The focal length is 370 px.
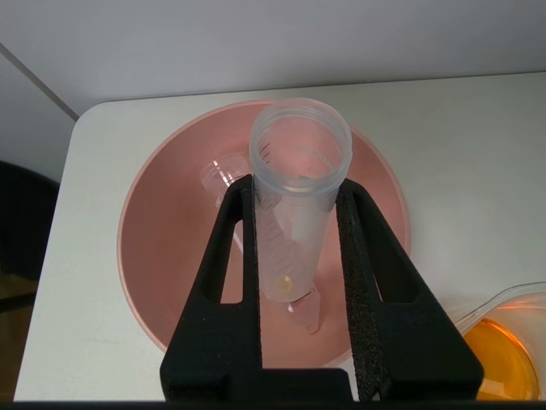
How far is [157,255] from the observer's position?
0.714ft

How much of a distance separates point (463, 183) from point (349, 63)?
0.120 metres

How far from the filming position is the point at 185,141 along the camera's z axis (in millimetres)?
219

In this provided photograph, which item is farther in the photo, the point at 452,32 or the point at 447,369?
the point at 452,32

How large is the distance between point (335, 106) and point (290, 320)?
0.549 ft

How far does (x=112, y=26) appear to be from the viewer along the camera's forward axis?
9.45 inches

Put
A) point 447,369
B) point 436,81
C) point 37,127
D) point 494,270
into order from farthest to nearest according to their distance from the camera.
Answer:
1. point 37,127
2. point 436,81
3. point 494,270
4. point 447,369

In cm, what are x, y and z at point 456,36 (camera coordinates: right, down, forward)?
(12.6, -11.5, 25.5)

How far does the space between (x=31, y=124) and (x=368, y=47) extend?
319 millimetres

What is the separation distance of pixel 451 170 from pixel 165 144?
198mm

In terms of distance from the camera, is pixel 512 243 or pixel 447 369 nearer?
pixel 447 369

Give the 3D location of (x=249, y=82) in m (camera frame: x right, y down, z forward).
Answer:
(-0.019, -0.099, 0.300)

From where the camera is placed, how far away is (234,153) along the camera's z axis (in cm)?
24.1

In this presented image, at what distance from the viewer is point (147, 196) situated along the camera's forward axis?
21.3 cm

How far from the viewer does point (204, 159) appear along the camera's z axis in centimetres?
23.4

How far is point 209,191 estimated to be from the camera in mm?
238

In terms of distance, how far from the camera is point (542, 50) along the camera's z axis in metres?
0.268

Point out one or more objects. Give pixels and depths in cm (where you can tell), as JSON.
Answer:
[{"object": "bowl", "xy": [158, 239], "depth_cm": 22.1}, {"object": "clear tube", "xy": [297, 228]}]
